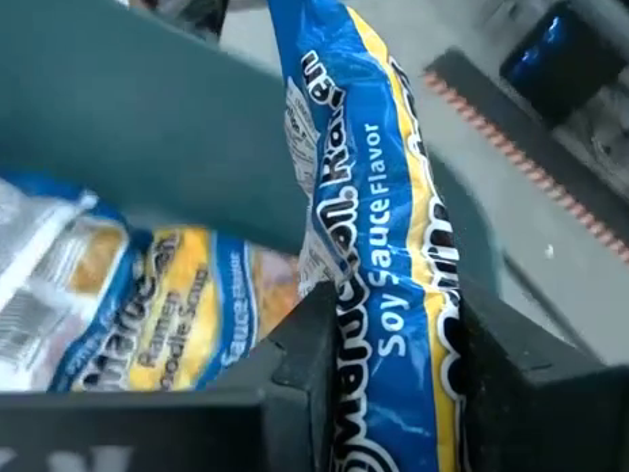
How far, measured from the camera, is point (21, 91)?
202 mm

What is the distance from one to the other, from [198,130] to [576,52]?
8.123ft

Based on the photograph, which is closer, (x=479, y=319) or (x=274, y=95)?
(x=479, y=319)

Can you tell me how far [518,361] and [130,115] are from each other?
0.670 ft

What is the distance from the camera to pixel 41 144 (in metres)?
0.222

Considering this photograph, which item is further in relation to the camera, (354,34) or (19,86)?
(19,86)

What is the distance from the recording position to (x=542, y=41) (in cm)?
214.5

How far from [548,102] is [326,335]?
104.20 inches

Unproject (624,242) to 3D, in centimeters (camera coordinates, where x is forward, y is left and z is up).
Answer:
(214.2, -157.5, -3.1)

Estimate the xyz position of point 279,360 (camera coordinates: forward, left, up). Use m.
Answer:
(0.067, 0.005, -0.019)

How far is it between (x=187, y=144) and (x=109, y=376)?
11.3cm

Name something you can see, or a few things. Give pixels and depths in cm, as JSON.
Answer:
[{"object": "blue soy-sauce packet", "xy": [370, 220], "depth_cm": 9.1}]

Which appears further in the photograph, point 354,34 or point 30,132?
point 30,132

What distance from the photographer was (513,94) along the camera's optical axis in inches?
94.38

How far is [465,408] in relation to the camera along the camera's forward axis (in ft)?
0.246

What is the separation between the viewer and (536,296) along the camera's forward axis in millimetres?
1673

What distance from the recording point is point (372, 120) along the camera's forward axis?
0.103 meters

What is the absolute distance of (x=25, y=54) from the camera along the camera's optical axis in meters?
0.191
